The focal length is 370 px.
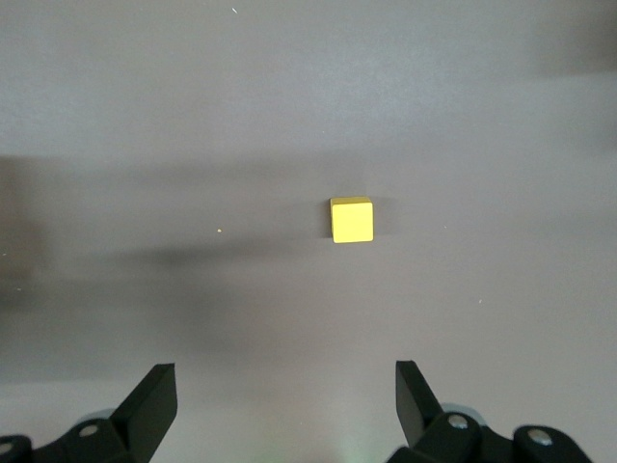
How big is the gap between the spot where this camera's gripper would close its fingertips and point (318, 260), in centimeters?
36.6

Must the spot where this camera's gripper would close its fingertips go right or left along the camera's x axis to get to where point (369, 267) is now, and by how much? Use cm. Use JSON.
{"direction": "right", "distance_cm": 9.4}

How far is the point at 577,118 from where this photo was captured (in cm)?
47.1

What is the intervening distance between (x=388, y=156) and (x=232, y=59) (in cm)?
23.0

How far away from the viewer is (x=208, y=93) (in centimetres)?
46.5

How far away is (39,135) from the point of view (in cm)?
47.9

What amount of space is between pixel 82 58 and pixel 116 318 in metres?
0.358

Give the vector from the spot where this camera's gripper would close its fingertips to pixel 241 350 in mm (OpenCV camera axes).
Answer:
(-95, 120, 407)

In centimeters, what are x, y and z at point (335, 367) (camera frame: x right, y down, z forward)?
(3.9, 20.8, 57.8)

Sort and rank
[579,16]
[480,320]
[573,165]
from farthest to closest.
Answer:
[480,320], [573,165], [579,16]

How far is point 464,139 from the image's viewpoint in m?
0.479

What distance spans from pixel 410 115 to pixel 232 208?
262 millimetres

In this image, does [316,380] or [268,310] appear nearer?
[268,310]

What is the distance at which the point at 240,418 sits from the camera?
1.994ft

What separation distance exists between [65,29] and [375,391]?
25.69 inches

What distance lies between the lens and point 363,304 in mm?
547

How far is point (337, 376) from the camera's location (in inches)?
22.97

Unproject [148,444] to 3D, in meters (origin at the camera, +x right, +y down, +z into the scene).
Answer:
(-0.054, 0.070, 0.123)

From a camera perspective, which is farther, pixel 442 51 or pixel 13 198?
pixel 13 198

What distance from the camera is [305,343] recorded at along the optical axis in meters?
0.567

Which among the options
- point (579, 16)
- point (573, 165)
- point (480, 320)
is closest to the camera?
point (579, 16)

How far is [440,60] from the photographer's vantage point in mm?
452

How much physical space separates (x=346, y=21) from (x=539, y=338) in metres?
0.527

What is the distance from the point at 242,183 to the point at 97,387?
411 mm

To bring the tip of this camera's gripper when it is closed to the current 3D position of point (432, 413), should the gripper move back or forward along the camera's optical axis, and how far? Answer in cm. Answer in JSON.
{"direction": "back", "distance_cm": 4.9}

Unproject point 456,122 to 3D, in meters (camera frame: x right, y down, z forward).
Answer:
(0.186, -0.140, 0.474)

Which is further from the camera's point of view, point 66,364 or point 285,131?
point 66,364
